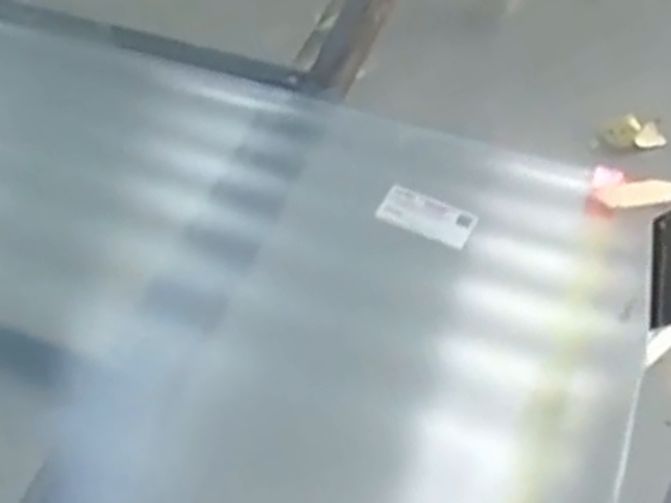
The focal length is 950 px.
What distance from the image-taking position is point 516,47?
1898 mm

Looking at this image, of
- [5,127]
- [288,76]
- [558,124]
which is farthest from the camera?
[558,124]

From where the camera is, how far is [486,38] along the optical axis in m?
1.833

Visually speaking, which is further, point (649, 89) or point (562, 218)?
point (649, 89)

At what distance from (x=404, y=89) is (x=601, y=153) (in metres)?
0.380

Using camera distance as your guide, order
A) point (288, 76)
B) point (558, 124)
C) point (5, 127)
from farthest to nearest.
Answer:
point (558, 124) → point (5, 127) → point (288, 76)

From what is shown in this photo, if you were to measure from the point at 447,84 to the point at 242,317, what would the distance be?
0.976 m

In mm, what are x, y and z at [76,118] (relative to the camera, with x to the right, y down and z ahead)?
(-279, -142, 1020)

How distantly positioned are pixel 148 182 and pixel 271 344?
216 millimetres

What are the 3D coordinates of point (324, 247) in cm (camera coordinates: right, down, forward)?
(-1.2, -0.4, 99.2)

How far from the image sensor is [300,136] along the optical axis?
0.932 meters

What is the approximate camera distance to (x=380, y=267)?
1.030 m

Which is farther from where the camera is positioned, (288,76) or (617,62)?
(617,62)

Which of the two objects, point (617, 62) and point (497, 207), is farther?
point (617, 62)

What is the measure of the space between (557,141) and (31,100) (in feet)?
4.383

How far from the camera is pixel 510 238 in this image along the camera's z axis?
0.985 meters

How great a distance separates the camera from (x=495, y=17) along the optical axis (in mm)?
1818

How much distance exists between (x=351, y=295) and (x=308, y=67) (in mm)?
251

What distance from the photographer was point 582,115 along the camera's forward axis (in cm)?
205.9

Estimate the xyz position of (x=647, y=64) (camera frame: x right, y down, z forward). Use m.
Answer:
(0.681, -0.408, 2.087)

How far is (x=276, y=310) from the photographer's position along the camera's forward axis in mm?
1008

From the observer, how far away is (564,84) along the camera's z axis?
6.615 ft

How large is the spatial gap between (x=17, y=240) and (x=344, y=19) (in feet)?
1.414
